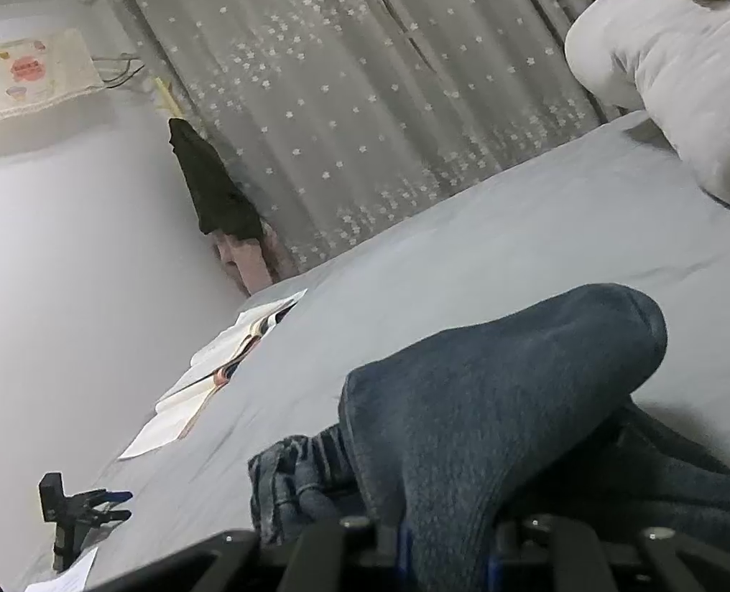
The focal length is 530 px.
point (x=316, y=54) distance to camera = 240cm
point (x=123, y=62) camera range = 258cm
point (x=680, y=34) observed depth = 52cm
point (x=680, y=34) to point (x=316, y=54) straight line = 215cm
camera-to-point (x=176, y=63) distance = 262cm
point (x=172, y=443) depth estimate = 103cm
point (x=123, y=62) distance from point (x=176, y=63) = 32cm
distance between point (x=68, y=39) and point (x=361, y=205) = 182cm
